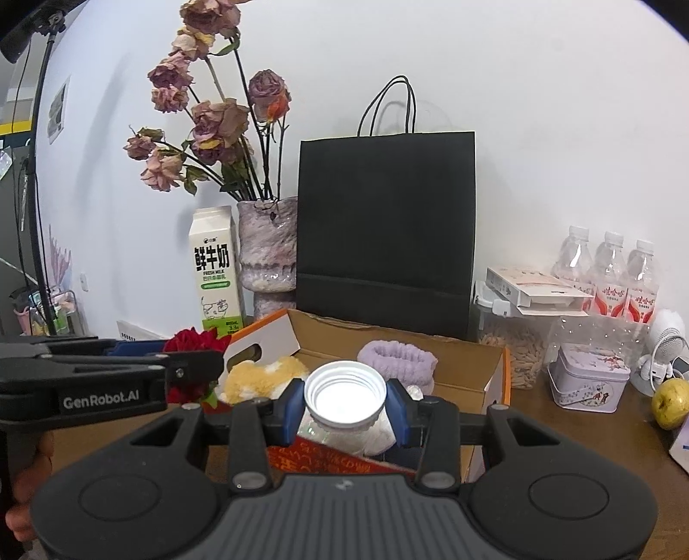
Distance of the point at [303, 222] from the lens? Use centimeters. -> ~45 cm
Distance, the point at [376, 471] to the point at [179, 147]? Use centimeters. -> ~82 cm
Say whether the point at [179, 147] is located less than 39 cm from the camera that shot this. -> no
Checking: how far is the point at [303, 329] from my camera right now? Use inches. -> ~19 in
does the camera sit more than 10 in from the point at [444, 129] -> yes
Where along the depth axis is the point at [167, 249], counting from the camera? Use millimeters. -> ~774 mm
